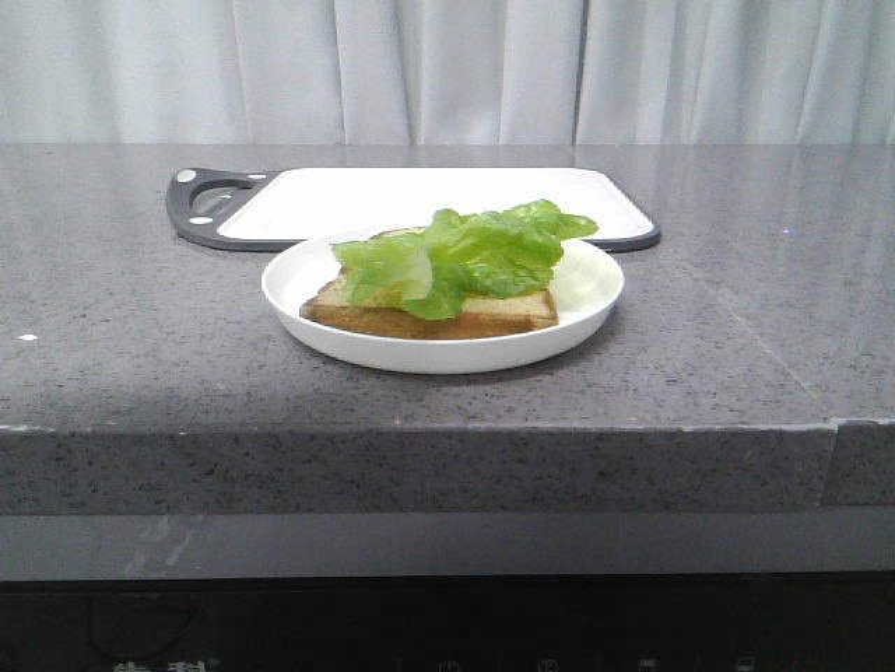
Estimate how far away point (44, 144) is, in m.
0.850
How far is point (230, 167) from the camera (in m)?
0.859
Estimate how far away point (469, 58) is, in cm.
81.7
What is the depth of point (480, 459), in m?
0.264
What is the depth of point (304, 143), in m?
0.845
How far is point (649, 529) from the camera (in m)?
0.303
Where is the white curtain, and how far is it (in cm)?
(420, 72), 83.2 cm
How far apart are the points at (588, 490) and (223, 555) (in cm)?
16.3
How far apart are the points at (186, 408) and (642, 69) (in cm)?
74.2
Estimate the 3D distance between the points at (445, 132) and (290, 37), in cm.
20.9
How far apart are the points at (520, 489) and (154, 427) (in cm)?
14.2
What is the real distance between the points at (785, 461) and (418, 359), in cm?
14.7
